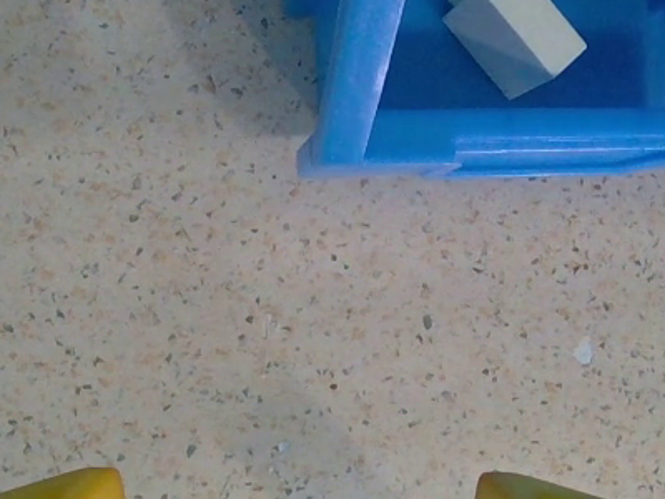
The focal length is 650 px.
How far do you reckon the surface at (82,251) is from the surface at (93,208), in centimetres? Approximately 1.5 cm.
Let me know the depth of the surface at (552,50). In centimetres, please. Approximately 21.1 cm.
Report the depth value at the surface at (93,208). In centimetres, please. Approximately 21.2 cm.
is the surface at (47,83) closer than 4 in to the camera Nope.
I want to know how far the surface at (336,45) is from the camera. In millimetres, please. Approximately 144 mm.
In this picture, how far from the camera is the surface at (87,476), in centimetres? Approximately 8.3 cm.
